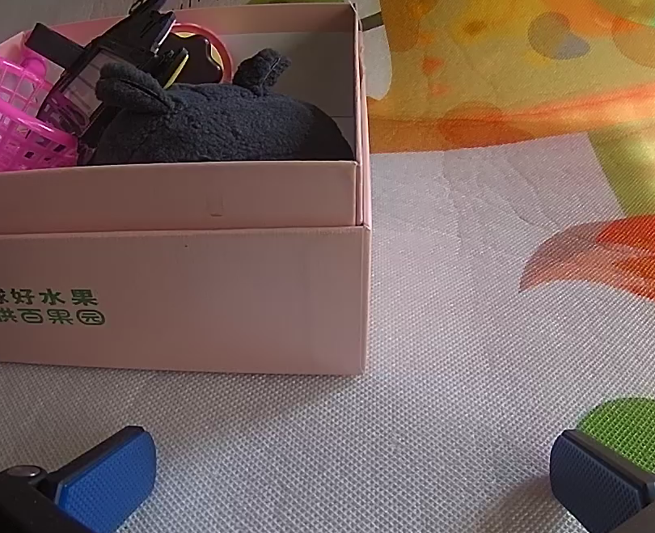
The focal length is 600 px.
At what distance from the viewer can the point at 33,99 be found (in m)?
0.24

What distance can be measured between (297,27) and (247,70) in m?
0.10

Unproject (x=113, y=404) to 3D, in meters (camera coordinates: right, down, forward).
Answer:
(-0.063, 0.040, 0.165)

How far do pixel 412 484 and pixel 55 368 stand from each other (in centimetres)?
11.5

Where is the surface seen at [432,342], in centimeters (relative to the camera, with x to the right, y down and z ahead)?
(3.3, 2.4, 18.6)

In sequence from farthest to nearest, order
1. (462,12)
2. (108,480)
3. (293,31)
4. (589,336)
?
1. (462,12)
2. (293,31)
3. (589,336)
4. (108,480)

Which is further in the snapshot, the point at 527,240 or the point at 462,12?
the point at 462,12

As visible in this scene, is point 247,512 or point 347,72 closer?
point 247,512

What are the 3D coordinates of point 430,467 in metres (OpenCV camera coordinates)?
(0.026, 0.051, 0.146)

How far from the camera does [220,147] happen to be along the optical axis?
0.520ft

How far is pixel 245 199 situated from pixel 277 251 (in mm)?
16

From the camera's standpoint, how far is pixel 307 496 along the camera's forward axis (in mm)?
140

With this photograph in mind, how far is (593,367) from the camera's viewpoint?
174mm

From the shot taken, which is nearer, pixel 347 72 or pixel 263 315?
pixel 263 315

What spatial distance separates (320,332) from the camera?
164mm

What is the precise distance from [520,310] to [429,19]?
0.803 ft

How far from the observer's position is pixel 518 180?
0.27m

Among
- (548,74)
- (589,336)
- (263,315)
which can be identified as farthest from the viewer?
(548,74)

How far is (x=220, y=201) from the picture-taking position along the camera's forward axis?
141mm

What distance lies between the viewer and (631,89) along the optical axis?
30.3 centimetres

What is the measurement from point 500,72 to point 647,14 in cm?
10.7

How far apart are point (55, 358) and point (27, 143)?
2.95 inches

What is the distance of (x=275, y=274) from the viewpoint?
0.15 meters
